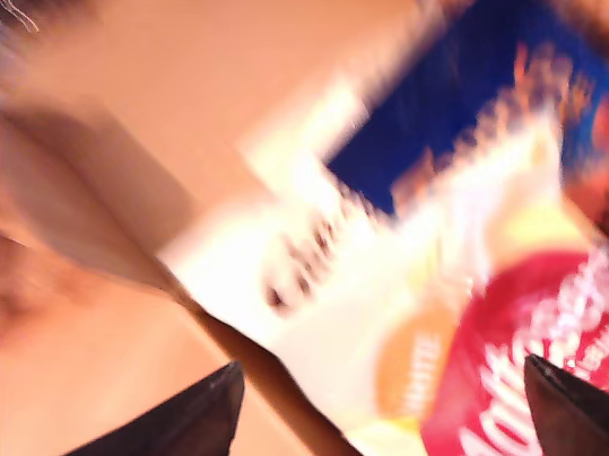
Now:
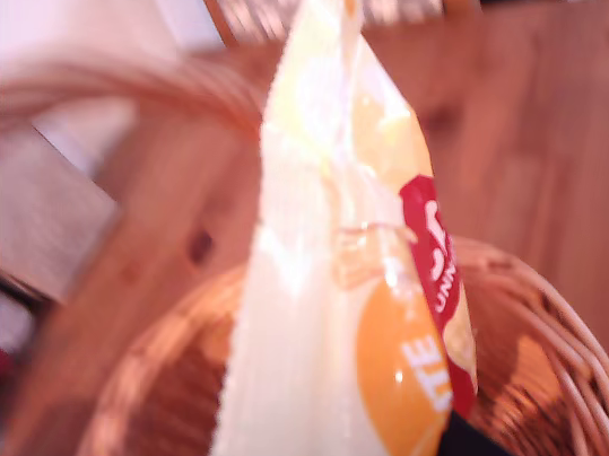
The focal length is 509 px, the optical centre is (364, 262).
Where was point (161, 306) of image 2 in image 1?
out of view
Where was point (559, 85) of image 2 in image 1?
out of view
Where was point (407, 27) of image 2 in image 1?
out of view
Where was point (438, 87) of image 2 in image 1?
out of view
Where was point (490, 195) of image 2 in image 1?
out of view
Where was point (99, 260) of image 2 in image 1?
out of view
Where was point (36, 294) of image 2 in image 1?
out of view
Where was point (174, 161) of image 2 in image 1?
out of view
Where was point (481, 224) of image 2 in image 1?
out of view
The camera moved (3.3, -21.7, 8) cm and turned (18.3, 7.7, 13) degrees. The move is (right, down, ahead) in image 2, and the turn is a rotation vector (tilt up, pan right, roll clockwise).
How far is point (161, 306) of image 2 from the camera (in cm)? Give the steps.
Same point in image 1: out of view, so can't triangulate
Depth ≈ 38.9 cm
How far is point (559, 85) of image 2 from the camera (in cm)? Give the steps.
Same point in image 1: out of view, so can't triangulate
Depth ≈ 37.1 cm
